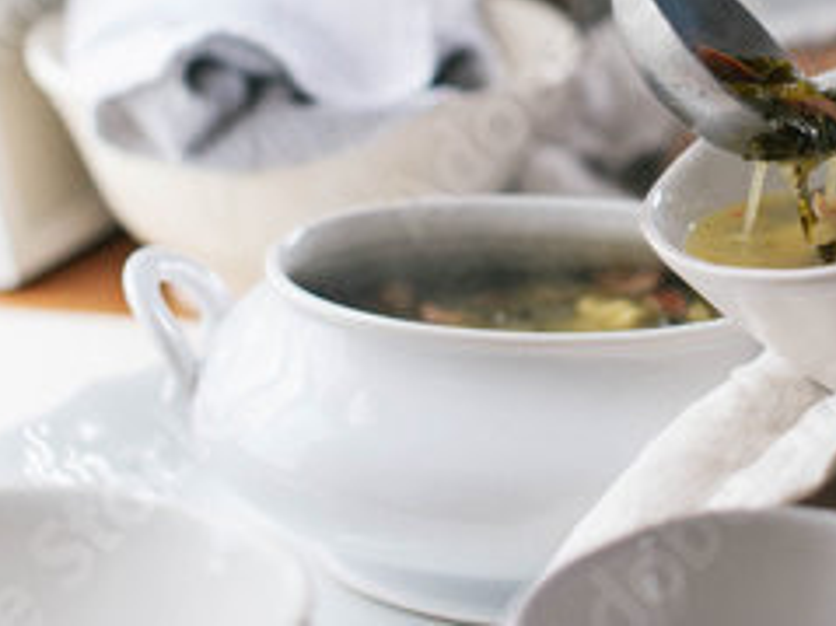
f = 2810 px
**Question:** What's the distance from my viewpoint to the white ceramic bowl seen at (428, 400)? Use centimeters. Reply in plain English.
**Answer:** The camera sees the white ceramic bowl seen at (428, 400) at a depth of 85.1cm.

